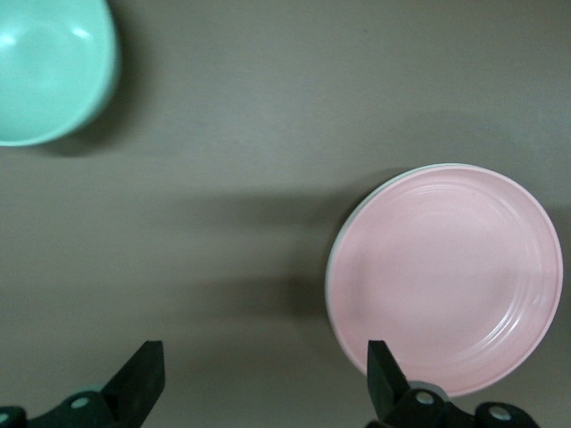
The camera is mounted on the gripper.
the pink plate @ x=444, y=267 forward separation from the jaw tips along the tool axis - 0.142 metres
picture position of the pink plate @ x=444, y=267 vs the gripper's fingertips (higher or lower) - higher
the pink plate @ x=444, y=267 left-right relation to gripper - right
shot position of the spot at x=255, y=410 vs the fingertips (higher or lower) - lower
